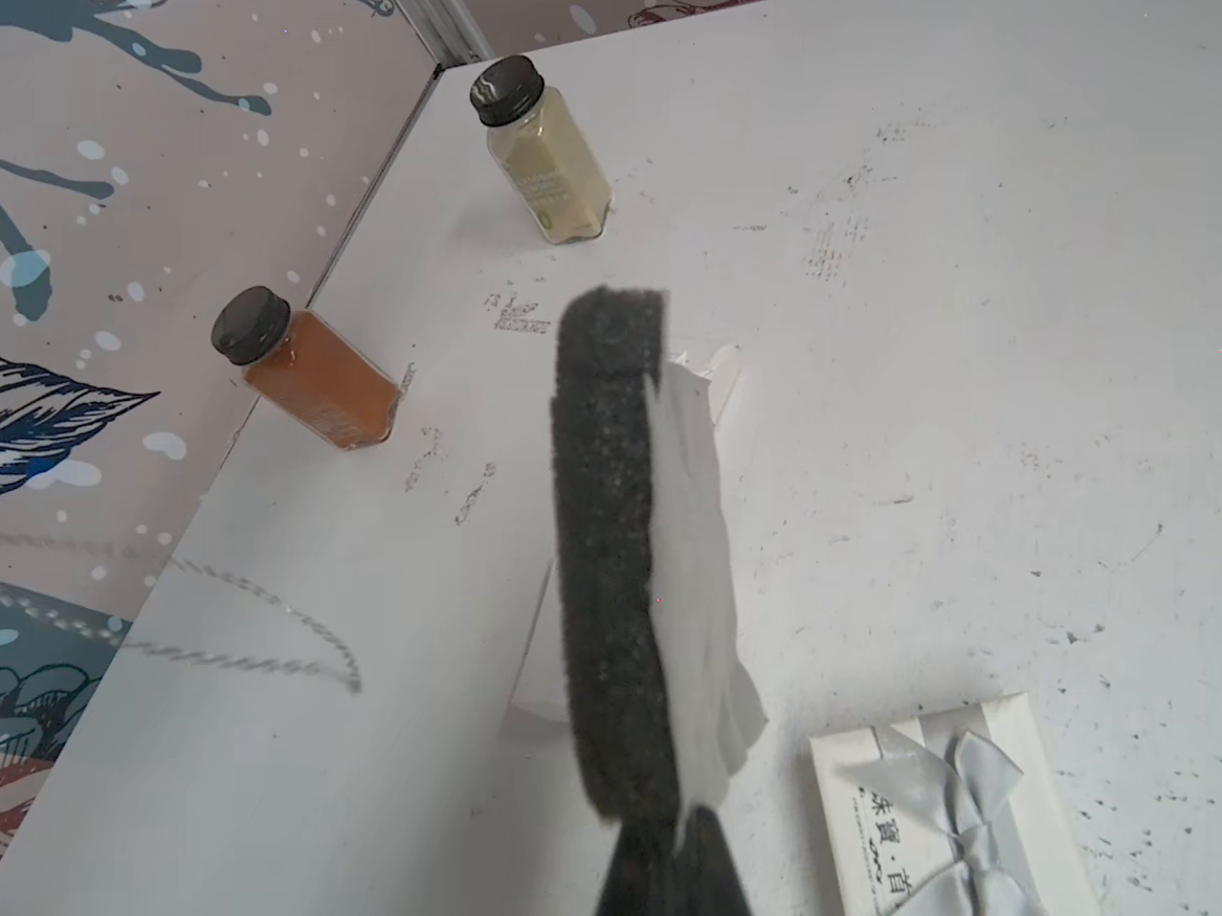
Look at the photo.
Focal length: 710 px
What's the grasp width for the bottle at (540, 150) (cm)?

Something like 5.2cm.

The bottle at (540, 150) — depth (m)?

I'd say 0.422m.

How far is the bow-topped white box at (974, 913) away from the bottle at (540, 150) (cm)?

It comes to 39.7cm.

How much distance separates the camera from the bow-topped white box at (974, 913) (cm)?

Looks like 20.4cm.

